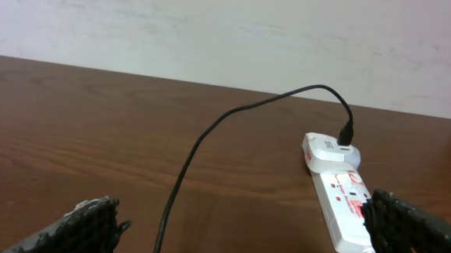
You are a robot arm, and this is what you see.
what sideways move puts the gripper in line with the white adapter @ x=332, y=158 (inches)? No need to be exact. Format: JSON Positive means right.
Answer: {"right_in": 5}
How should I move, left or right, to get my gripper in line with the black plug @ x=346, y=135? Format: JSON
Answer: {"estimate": "right"}
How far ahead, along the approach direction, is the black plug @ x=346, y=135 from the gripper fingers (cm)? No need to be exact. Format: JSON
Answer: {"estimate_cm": 23}
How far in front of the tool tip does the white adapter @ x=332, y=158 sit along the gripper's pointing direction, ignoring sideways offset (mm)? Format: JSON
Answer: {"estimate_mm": 213}
